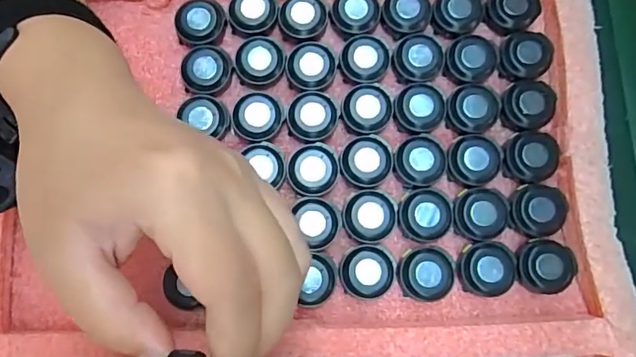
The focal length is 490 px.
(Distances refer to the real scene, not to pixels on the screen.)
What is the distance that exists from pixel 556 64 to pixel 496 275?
130 millimetres

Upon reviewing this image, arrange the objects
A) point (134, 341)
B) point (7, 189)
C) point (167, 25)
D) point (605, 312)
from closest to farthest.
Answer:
1. point (134, 341)
2. point (7, 189)
3. point (605, 312)
4. point (167, 25)

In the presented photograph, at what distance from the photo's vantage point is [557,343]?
263 millimetres

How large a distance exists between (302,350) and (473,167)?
13.8 cm

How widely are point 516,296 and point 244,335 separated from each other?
0.622ft

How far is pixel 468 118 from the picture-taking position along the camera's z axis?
0.935 feet

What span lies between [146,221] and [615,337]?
249mm

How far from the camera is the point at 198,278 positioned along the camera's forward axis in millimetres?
139

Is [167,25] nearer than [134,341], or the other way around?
[134,341]

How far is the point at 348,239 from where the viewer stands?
0.280 metres

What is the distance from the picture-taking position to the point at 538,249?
0.903ft

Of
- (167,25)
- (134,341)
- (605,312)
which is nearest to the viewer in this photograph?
(134,341)

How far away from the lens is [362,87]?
11.18 inches

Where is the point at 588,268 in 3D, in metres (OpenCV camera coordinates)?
(0.146, 0.049, 0.276)

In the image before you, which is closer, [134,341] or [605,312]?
[134,341]

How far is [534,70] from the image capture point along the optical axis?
0.967 feet

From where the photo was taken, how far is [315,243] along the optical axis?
266mm

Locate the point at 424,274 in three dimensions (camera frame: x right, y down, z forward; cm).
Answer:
(5.7, 5.2, 26.6)

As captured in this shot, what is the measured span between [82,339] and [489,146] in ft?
0.805

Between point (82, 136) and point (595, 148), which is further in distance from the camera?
point (595, 148)

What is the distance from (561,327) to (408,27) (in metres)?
0.186

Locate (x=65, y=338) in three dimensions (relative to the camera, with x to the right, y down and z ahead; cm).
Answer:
(-13.2, 8.4, 24.3)

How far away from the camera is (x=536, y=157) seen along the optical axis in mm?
282
